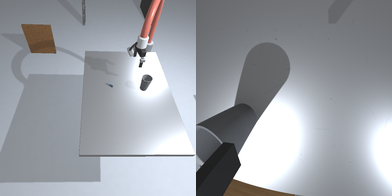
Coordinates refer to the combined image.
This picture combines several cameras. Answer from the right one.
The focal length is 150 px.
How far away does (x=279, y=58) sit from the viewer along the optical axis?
0.661 feet

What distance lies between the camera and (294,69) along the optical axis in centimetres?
20.2

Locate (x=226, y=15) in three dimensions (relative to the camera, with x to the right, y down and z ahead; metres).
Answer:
(-0.115, -0.132, 0.194)

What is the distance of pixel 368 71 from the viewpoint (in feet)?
0.603

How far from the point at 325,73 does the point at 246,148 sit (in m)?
0.203

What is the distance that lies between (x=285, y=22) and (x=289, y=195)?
127.3cm

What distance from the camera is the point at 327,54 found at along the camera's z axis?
18.8 cm

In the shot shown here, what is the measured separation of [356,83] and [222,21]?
234 mm

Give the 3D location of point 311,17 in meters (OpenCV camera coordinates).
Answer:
(0.021, -0.109, 0.176)

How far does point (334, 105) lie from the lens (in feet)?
0.681

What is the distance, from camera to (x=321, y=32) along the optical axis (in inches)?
7.09

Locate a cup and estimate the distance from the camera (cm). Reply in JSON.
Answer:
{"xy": [224, 130], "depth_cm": 14.9}

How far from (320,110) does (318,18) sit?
0.133 metres

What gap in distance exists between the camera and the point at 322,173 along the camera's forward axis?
0.827ft

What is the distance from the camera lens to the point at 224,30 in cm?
20.2
